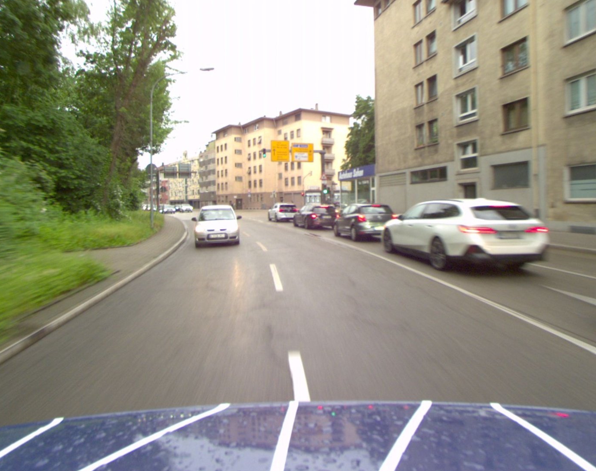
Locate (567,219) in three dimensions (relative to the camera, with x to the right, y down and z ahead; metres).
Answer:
(10.94, -0.69, 15.97)

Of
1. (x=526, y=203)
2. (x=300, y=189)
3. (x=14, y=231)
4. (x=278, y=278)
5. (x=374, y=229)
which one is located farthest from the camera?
(x=300, y=189)

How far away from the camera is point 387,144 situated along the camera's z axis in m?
30.3

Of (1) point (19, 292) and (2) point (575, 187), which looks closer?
(1) point (19, 292)

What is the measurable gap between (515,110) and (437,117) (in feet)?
18.3

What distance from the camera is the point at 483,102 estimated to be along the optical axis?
20056mm

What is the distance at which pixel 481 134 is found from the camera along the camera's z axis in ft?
66.7

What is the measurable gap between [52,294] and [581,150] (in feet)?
58.5

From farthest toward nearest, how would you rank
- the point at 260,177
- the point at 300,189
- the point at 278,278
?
1. the point at 260,177
2. the point at 300,189
3. the point at 278,278

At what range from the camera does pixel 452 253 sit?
304 inches

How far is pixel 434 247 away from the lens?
8.33 meters

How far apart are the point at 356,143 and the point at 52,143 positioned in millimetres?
33406

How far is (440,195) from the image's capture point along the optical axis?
79.3ft

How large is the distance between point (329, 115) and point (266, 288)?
68456 mm

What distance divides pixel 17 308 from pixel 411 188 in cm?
2531

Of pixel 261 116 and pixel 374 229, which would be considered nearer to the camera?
pixel 374 229

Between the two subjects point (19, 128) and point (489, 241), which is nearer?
point (489, 241)

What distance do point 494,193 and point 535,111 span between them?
14.4 feet

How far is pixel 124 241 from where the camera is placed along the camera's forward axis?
47.0 feet

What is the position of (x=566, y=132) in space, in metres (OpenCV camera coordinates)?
(10.85, -4.16, 15.64)

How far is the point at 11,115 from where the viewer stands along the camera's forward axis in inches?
691

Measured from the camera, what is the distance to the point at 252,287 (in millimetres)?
7832

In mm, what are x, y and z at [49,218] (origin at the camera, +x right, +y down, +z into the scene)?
(-8595, -595, 13535)
